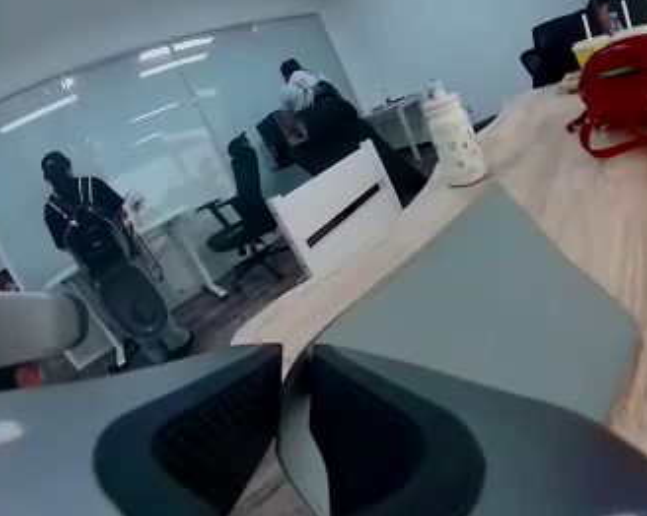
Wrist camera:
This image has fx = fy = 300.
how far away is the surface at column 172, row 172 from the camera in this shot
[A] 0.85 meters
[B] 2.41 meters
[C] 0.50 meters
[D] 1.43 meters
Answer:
[B]
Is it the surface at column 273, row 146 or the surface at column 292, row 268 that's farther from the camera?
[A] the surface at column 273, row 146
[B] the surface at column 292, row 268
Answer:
[A]
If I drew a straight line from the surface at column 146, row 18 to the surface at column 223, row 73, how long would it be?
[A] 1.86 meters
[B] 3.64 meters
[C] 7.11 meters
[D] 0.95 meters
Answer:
[D]
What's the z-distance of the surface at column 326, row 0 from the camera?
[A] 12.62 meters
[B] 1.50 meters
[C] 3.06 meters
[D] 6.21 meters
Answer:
[C]
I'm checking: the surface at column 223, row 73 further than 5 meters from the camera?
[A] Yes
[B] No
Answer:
[B]
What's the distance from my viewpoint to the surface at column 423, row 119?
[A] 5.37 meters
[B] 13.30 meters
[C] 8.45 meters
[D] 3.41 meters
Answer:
[D]
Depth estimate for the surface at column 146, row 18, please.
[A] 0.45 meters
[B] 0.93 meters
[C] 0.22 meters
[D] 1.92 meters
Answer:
[D]
